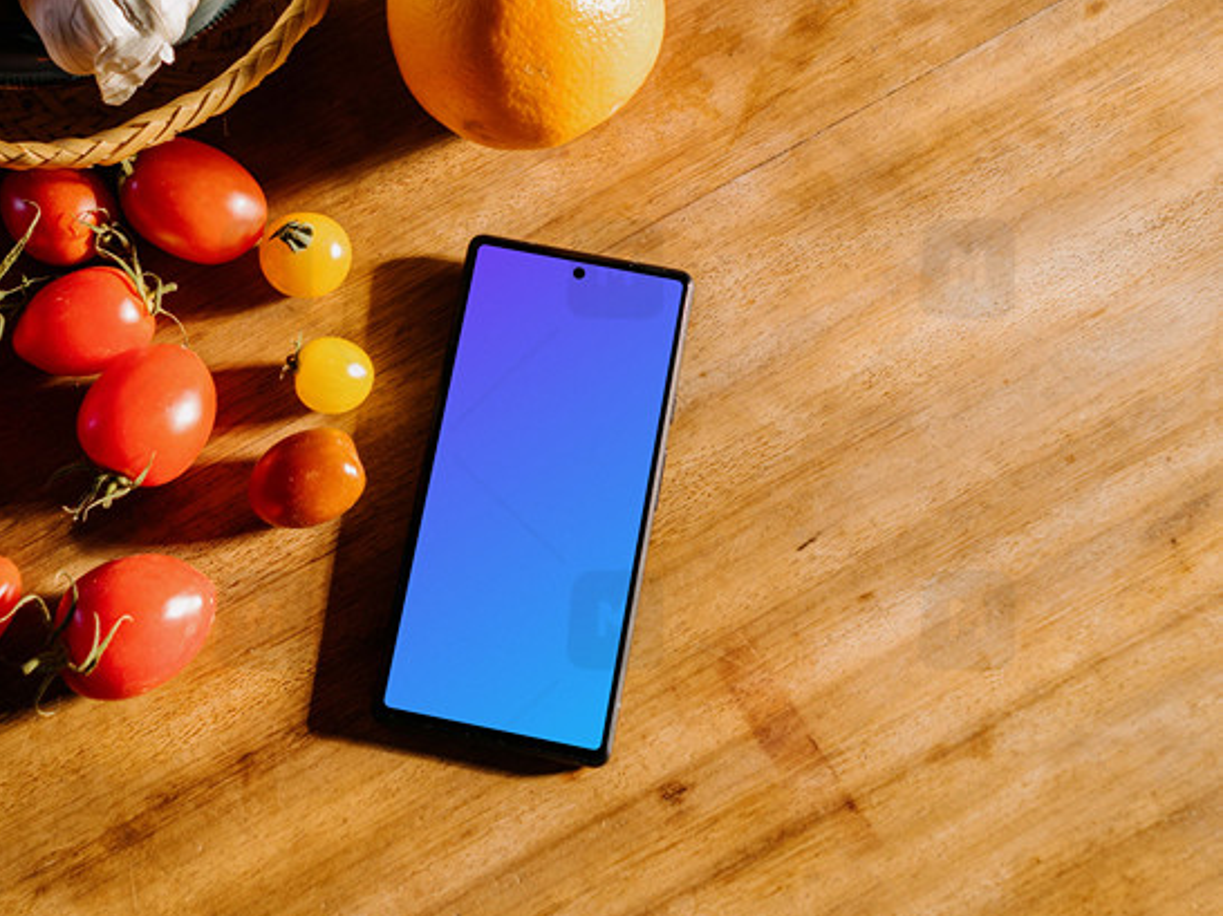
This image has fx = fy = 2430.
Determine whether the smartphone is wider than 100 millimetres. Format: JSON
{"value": false}
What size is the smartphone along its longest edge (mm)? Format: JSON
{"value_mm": 168}
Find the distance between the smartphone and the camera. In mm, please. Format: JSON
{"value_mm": 832}
